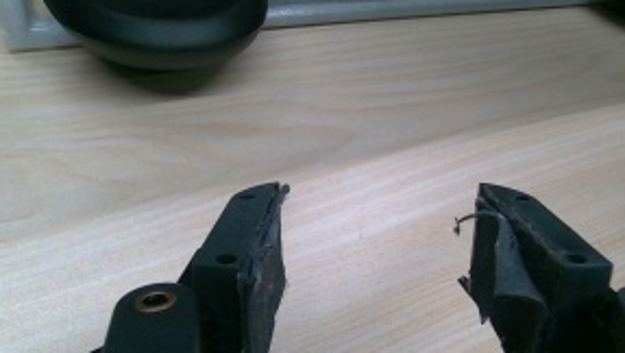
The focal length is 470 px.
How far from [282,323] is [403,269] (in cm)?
5.1

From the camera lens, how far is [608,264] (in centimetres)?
7.0

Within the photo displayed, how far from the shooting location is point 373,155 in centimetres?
21.0

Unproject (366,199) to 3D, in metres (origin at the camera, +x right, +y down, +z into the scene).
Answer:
(0.023, 0.009, 0.193)

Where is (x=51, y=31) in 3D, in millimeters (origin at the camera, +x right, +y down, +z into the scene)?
(-110, -61, 208)

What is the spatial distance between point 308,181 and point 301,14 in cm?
11.1

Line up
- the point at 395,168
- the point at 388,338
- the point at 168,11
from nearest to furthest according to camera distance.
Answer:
the point at 388,338 < the point at 168,11 < the point at 395,168

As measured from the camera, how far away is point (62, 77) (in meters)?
0.205

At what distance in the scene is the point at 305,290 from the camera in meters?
0.162

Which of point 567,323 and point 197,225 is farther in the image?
point 197,225

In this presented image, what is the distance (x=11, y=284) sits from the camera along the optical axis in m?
0.146

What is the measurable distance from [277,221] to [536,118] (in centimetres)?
20.7

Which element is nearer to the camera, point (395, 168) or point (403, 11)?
point (395, 168)

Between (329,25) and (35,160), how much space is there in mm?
164

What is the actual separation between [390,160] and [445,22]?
13.4 cm

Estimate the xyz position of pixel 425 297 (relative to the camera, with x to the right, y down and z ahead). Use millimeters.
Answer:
(41, 44, 169)

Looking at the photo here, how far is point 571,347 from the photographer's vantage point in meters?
0.073

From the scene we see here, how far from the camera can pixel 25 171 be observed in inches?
6.78

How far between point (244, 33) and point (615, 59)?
0.865 feet

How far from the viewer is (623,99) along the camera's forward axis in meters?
0.284

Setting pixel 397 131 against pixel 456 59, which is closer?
pixel 397 131

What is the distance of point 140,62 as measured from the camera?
0.185 meters

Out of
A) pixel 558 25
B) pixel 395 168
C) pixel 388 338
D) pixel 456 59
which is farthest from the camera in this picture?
pixel 558 25
